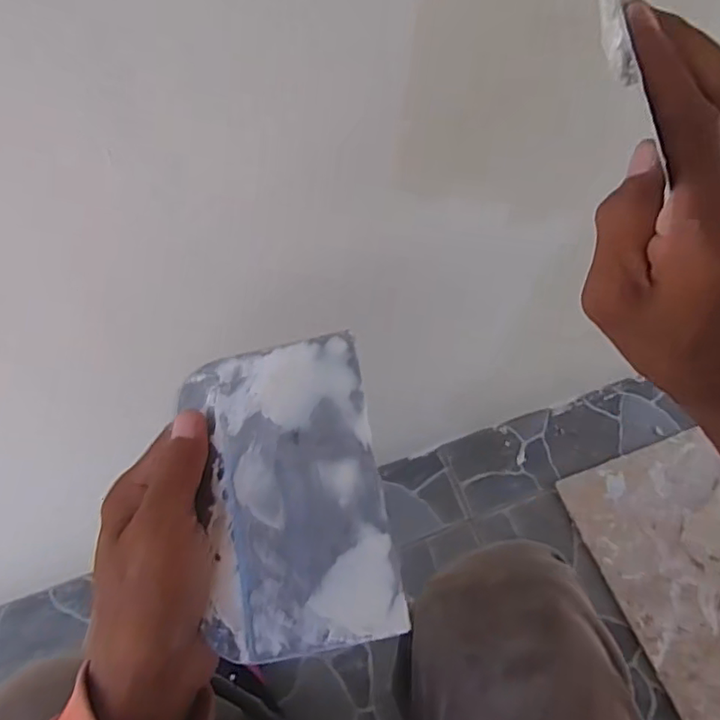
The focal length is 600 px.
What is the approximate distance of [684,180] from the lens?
207mm

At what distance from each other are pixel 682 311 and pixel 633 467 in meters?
0.681

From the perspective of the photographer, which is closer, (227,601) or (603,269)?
(603,269)

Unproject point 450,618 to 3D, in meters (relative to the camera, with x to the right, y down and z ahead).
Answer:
(0.053, 0.151, 0.350)

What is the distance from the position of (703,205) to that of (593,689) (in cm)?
26.4

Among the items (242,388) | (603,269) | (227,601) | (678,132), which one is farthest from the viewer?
(242,388)

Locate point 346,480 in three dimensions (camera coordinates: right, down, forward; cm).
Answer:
(-0.6, 5.6, 28.1)

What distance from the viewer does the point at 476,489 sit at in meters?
0.819

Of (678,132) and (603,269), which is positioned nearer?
(678,132)

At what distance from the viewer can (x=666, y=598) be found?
0.756 m

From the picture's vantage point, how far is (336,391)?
29.4 cm

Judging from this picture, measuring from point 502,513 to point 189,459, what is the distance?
24.33 inches

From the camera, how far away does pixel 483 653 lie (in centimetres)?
32.7

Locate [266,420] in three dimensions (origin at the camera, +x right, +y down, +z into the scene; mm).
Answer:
(-46, 30, 296)

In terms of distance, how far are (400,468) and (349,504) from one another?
0.556 metres

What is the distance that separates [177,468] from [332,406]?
7.7 centimetres

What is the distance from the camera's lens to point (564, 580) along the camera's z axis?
34.9 cm

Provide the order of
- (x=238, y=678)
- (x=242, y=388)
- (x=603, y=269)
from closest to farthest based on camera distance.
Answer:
(x=603, y=269) → (x=242, y=388) → (x=238, y=678)

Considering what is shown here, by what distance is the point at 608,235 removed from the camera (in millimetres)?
240

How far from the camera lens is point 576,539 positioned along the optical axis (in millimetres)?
791

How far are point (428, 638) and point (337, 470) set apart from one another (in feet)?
0.487

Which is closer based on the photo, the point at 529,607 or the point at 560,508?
the point at 529,607

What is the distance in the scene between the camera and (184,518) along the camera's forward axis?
0.261 m
